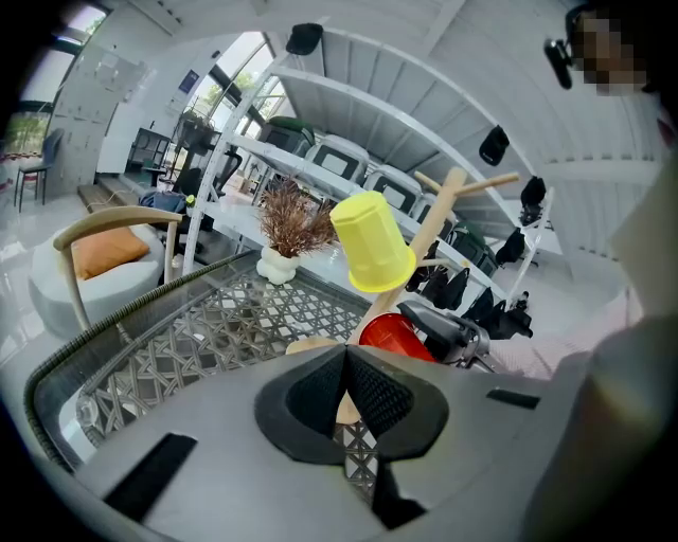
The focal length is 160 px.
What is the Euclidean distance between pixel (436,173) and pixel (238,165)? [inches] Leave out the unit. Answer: 58.6
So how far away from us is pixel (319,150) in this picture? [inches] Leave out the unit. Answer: 27.9
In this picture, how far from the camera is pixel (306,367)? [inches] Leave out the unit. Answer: 2.9
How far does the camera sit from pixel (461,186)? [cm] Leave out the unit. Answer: 13.9
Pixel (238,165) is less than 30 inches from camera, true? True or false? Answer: False
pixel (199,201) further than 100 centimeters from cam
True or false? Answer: False
